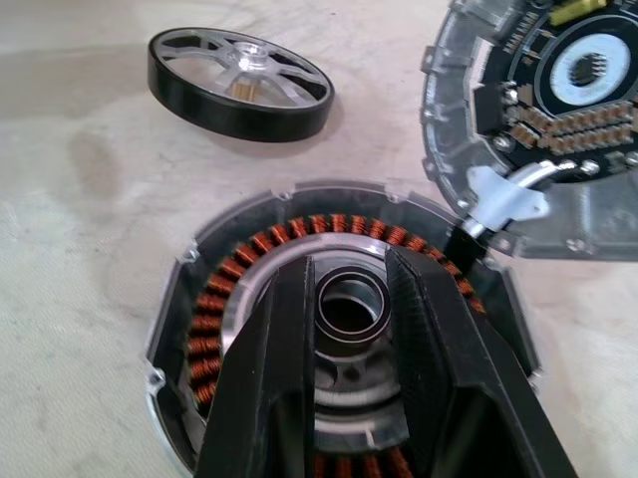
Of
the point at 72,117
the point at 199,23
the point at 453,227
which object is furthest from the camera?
the point at 199,23

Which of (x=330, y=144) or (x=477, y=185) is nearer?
(x=477, y=185)

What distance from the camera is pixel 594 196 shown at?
0.277 feet

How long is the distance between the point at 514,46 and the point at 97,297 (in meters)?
0.145

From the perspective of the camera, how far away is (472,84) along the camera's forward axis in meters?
0.110

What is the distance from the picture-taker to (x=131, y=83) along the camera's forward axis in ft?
0.704

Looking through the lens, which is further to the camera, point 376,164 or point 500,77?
point 376,164

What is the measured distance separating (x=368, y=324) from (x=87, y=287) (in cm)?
9.7

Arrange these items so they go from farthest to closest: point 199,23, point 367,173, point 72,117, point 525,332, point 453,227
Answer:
point 199,23 → point 72,117 → point 367,173 → point 453,227 → point 525,332

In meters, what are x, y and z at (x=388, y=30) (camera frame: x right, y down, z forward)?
(0.049, -0.137, 0.254)

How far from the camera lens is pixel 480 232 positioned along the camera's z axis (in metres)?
0.104

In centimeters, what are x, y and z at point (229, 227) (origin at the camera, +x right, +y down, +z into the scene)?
(-2.4, -0.3, 11.3)

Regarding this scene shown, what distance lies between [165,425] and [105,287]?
69 millimetres

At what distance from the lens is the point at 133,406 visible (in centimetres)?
10.6

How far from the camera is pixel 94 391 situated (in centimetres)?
10.9

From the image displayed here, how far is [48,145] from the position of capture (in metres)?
0.178

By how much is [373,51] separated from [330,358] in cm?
20.9

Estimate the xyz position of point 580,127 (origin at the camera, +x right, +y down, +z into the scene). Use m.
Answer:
(0.062, -0.025, 0.089)

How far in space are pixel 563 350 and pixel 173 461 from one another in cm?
11.1

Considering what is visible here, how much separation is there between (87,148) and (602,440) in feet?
0.710

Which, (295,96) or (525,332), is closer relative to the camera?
(525,332)

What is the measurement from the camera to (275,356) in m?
0.061

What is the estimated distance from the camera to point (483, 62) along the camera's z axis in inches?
4.23
